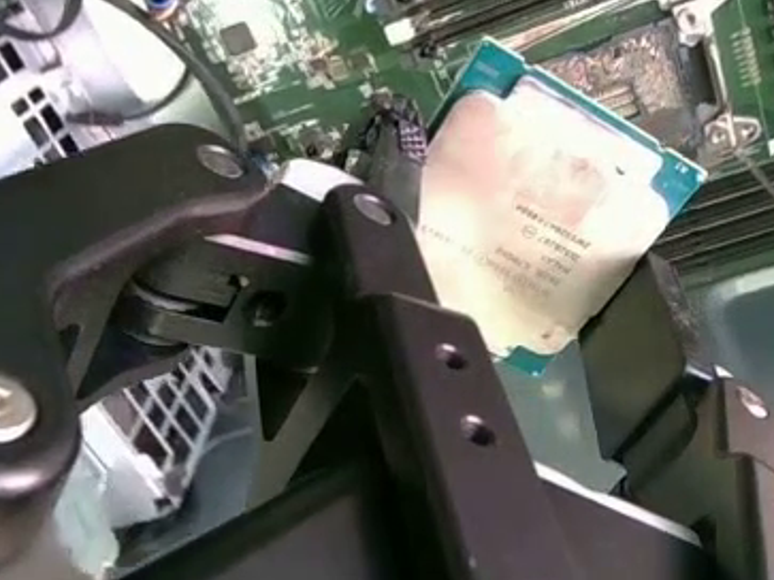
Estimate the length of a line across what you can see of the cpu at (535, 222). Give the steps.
Physical size ≈ 4.4 cm
Opposite edges: (425, 153), (625, 278)
Apparent size = √((625 − 425)² + (278 − 153)²) = 236 px
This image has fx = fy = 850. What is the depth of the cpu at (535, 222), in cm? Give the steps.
Distance from the camera = focal length × physical size ÷ apparent size = 850 × 4.4 ÷ 236 = 15.8 cm
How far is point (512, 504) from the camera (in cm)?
7.5
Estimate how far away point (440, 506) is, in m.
0.071
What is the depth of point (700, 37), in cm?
30.6
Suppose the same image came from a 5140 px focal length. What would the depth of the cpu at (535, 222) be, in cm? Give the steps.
Distance from the camera = focal length × physical size ÷ apparent size = 5140 × 4.4 ÷ 236 = 95.8 cm
